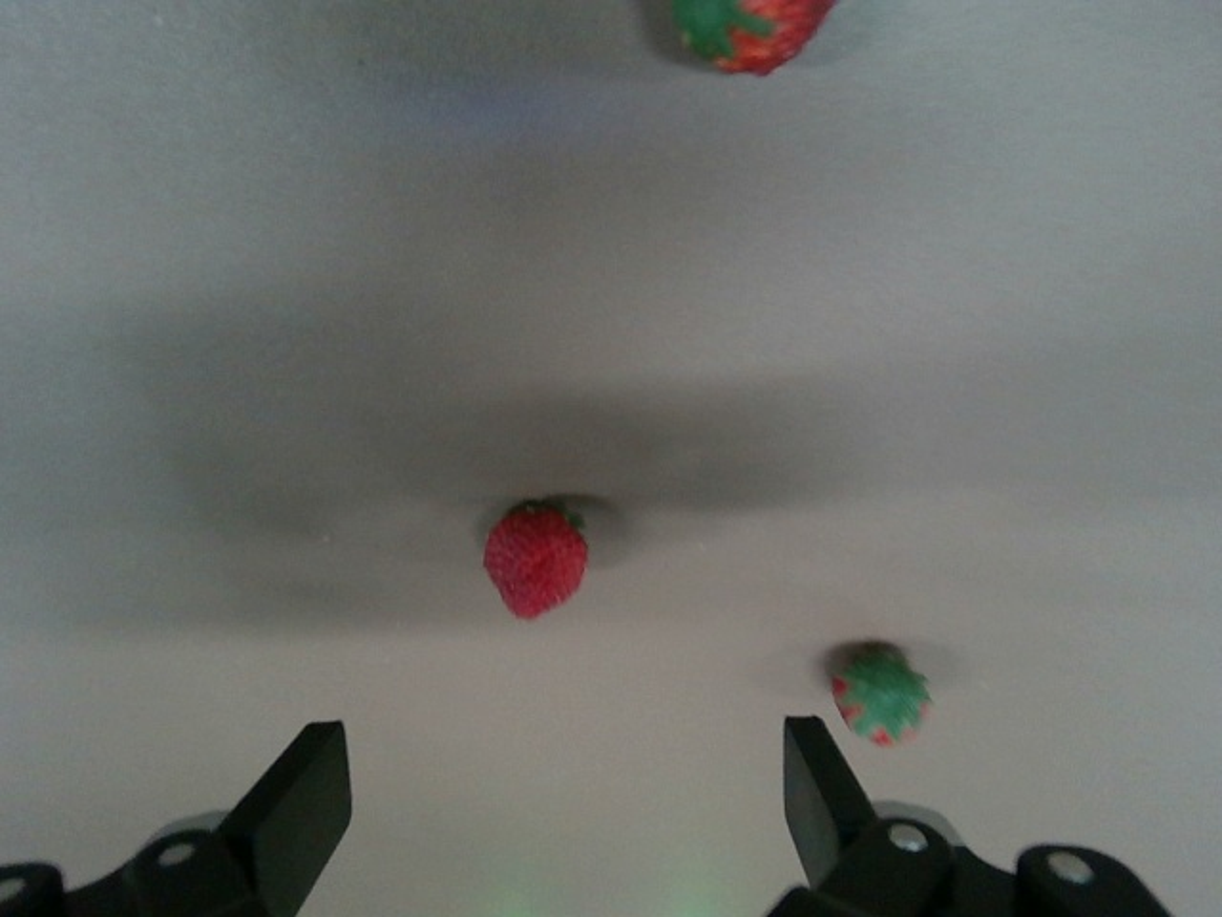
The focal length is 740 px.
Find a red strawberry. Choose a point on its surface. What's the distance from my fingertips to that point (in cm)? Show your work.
Where the fingertips would meet: pixel (567, 730), depth ≈ 16.4 cm
Red strawberry: pixel (537, 545), depth ≈ 22.4 cm
Ahead = object depth - fingertip depth = 22.4 - 16.4 = 6.0 cm
Right of the fingertips ≈ -1.3 cm
Down from the fingertips ≈ -3.4 cm
Total distance = √(ahead² + right² + down²) = √(6.0² + (-1.3)² + (-3.4)²) = 7.0 cm
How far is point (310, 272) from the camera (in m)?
0.196
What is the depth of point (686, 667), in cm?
28.0
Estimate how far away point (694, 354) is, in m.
0.204
